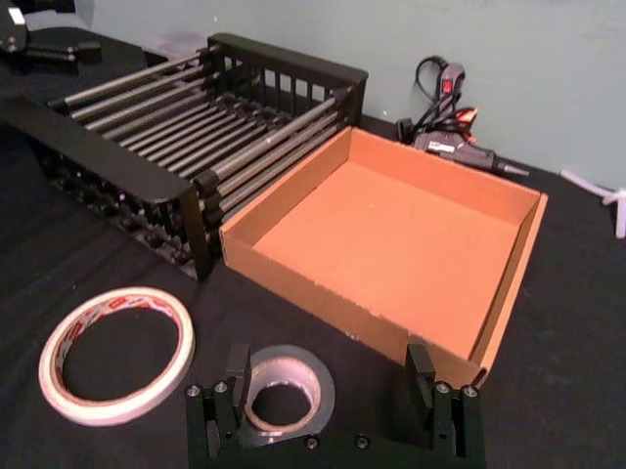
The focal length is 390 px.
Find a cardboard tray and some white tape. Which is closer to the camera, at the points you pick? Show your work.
Cardboard tray: pixel (403, 244), depth: about 33.8 cm
White tape: pixel (118, 410), depth: about 21.6 cm
Compare the depths: 21.6 < 33.8
Closer: white tape
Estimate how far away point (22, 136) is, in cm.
45.2
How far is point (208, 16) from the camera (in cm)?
58.0
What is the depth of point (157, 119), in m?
0.455
